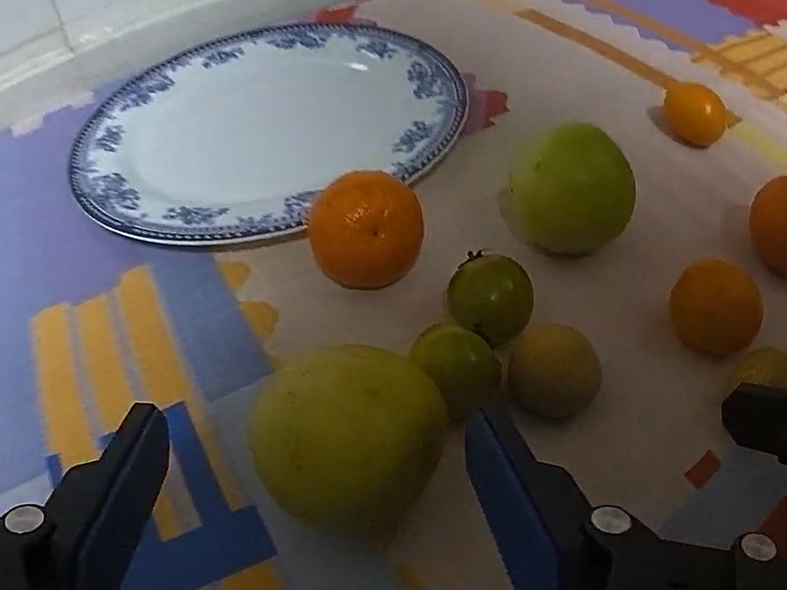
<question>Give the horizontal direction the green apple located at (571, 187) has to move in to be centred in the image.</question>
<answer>left</answer>
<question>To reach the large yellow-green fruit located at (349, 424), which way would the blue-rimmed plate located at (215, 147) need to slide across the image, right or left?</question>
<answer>right</answer>
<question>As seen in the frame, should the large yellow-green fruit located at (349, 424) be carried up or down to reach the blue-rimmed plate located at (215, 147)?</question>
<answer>up</answer>
